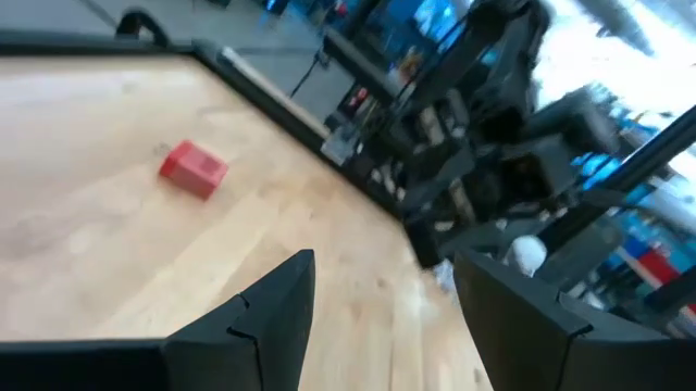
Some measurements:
width of the red charger seen at (x=191, y=167) ... 5.7 centimeters
